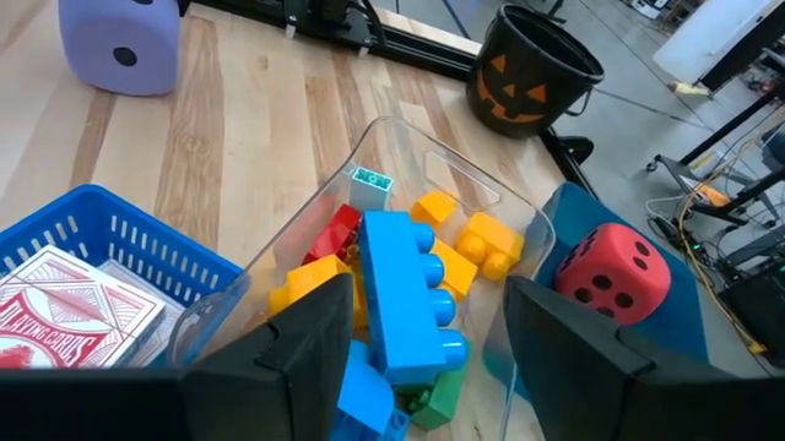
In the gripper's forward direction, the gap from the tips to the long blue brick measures 14.1 centimeters.
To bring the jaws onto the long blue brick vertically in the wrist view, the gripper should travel 8.5 centimeters down.
